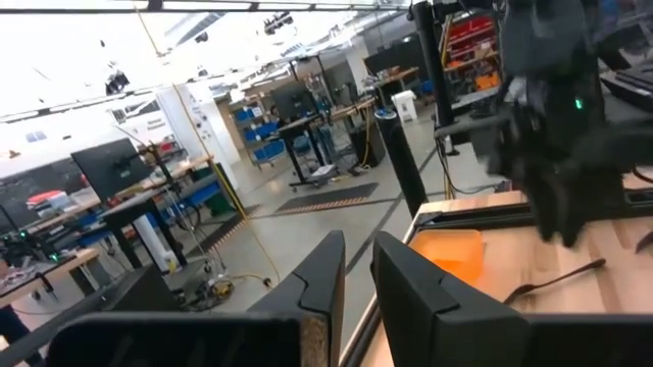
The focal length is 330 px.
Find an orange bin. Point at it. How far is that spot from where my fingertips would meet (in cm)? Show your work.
Where the fingertips would meet: at (360, 244), depth ~ 11.0 cm
Orange bin: at (450, 246), depth ~ 66.2 cm
Forward = object depth - fingertip depth = 66.2 - 11.0 = 55.2 cm
Right of the fingertips ~ 23.3 cm
Down from the fingertips ~ 10.1 cm
Straight-line distance = sqrt(forward**2 + right**2 + down**2) = sqrt(55.2**2 + 23.3**2 + 10.1**2) = 60.8 cm
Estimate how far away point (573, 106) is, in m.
0.298
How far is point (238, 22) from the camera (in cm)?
543.3
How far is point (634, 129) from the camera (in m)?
0.244
